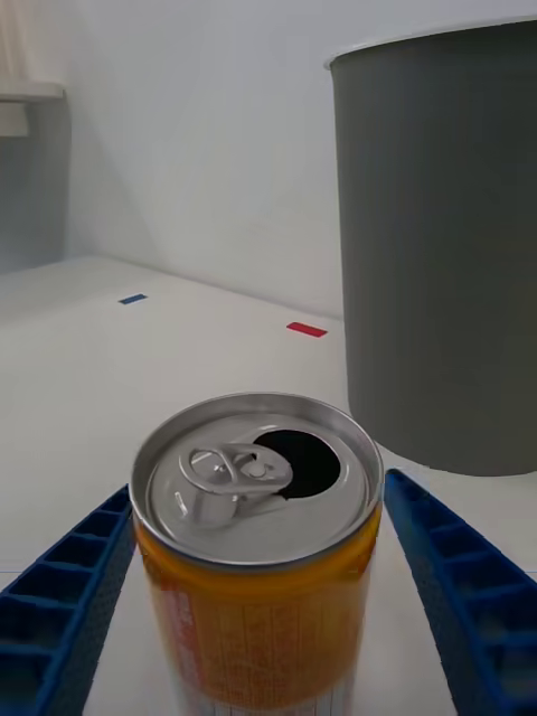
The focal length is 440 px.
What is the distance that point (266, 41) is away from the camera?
43.5 cm

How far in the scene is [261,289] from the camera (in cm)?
56.8

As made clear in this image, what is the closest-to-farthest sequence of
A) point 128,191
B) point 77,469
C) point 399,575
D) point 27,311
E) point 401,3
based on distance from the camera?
point 399,575 → point 77,469 → point 401,3 → point 27,311 → point 128,191

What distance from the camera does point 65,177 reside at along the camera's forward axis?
0.752 m

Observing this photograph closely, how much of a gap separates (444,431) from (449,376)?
4.0cm

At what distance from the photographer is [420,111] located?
0.188m

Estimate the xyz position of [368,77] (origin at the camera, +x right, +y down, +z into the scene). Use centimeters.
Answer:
(4.8, -13.0, 19.9)

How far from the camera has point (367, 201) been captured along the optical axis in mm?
232

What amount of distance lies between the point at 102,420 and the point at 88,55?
56.1 centimetres

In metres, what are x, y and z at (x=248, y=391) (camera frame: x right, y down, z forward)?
(-0.013, 0.025, 0.371)

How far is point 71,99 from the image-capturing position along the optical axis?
0.668 meters

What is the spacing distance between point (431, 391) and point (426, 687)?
144 millimetres

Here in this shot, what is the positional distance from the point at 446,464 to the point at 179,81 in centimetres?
52.2

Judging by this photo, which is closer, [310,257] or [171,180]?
[310,257]

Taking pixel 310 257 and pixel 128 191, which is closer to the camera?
pixel 310 257

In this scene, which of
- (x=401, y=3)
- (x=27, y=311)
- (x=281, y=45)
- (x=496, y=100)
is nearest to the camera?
(x=496, y=100)

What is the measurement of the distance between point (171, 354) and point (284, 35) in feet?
1.078

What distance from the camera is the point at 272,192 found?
501mm

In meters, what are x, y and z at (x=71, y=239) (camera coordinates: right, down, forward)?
(-0.357, -0.225, 0.810)

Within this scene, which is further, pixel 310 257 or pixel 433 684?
pixel 310 257

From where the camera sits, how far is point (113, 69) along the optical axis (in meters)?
0.589

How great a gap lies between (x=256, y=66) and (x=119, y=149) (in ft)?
0.913

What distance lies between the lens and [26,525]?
0.249 metres
